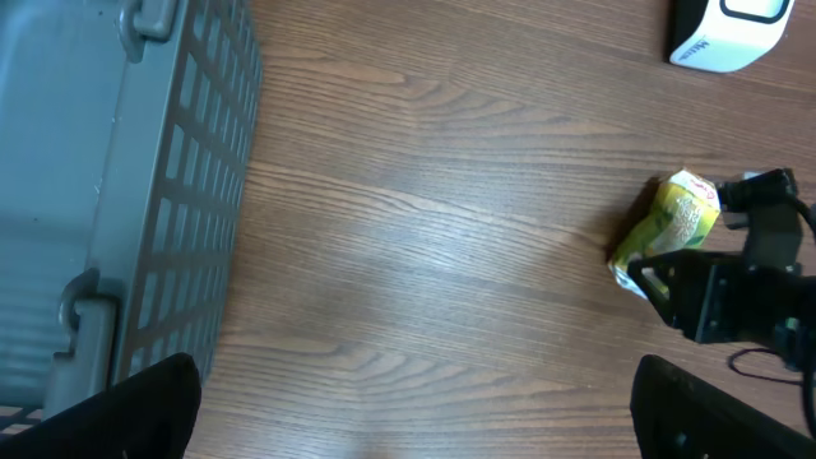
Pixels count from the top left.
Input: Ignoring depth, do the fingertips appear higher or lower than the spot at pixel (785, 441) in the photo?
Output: higher
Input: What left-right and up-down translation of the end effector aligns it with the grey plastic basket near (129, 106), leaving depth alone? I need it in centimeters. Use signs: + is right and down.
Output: -11.7, -4.3
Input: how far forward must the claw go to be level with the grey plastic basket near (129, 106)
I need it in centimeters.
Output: 10.6
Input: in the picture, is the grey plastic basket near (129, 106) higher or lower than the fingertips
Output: higher
